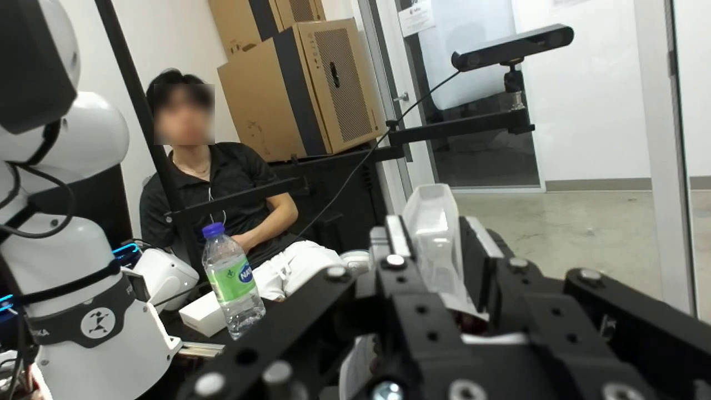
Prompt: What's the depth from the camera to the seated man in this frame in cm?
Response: 147.4 cm

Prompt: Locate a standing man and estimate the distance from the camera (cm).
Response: not in this picture

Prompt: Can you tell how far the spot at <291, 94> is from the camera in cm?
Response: 172.1 cm

